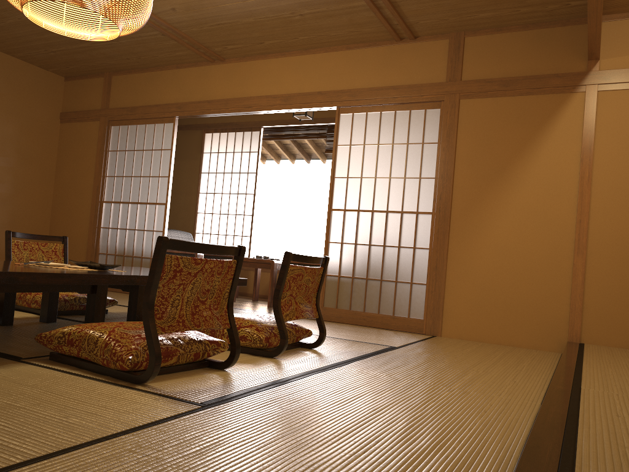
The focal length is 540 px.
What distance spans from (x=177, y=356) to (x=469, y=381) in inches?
53.4

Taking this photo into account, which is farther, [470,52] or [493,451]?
[470,52]

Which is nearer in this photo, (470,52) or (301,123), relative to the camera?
(470,52)

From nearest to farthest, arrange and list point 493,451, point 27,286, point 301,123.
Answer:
1. point 493,451
2. point 27,286
3. point 301,123

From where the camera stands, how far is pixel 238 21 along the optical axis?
4642 mm

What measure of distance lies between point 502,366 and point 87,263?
2.42 meters

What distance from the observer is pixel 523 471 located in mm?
1148

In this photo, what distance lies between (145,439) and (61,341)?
0.97 m

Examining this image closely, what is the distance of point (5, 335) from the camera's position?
9.02 feet

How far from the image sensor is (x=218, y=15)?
4.57m

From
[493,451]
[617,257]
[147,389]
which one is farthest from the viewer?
[617,257]

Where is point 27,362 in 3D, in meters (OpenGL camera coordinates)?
(-1.14, -0.46, -2.17)

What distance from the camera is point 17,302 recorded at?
3.72m

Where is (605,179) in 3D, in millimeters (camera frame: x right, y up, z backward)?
(2102, 485, -3936)

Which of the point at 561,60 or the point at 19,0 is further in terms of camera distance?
the point at 561,60

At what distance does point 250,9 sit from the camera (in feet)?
14.4

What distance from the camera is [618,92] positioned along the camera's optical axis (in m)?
3.94

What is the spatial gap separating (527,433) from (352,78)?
3.80 metres

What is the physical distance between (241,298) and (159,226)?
2568 millimetres

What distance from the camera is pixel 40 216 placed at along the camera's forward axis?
21.2 ft

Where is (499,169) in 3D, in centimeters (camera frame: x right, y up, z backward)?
(145, 61, -428)

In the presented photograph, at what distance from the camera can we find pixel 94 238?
6.22 meters

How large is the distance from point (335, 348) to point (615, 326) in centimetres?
209
